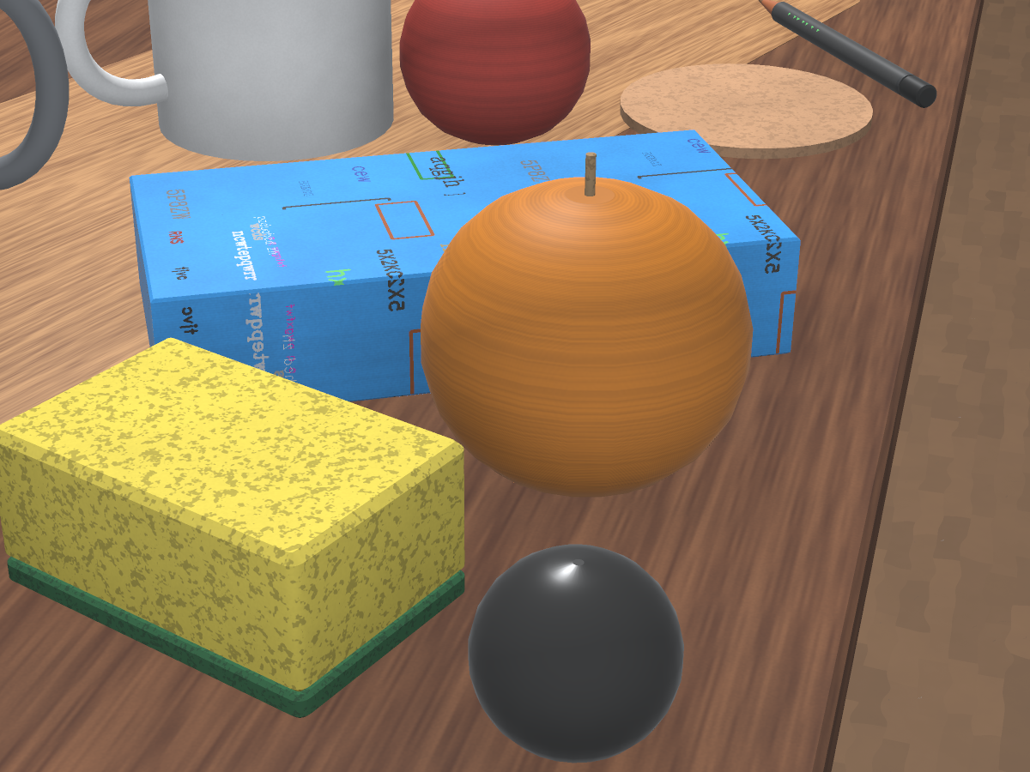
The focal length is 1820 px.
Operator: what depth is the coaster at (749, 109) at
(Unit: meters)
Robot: About 0.692 meters.
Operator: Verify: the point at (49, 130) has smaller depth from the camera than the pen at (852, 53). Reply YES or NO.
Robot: YES.
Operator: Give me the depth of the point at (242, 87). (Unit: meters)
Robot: About 0.639 meters.
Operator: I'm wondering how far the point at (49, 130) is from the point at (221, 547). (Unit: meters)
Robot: About 0.241 meters.
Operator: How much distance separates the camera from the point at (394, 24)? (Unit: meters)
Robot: About 0.797 meters.
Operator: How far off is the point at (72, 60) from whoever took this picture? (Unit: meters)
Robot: About 0.635 meters.
